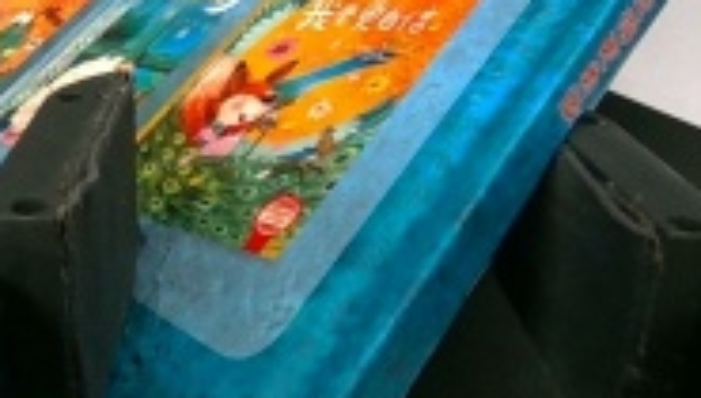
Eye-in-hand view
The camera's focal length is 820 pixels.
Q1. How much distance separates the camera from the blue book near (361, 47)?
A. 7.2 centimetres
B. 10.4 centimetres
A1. B

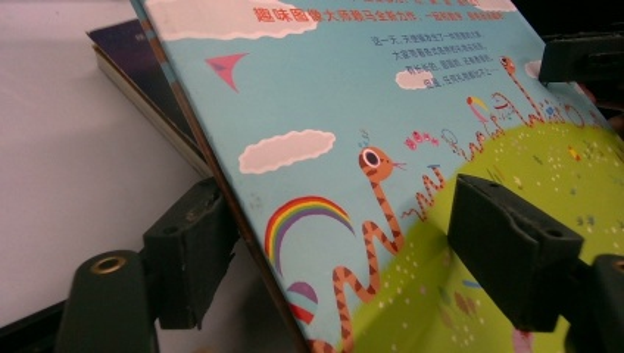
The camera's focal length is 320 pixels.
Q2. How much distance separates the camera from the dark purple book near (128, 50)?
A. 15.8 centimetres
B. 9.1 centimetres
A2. A

